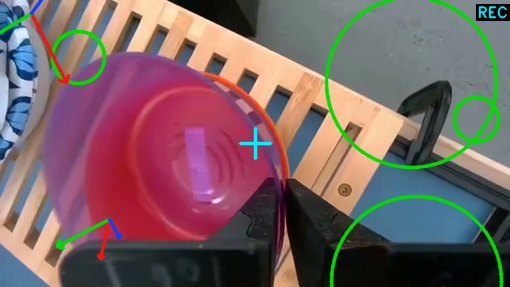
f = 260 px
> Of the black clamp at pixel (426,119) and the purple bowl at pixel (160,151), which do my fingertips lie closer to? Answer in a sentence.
The hand is nearer to either the black clamp at pixel (426,119) or the purple bowl at pixel (160,151), and that one is the purple bowl.
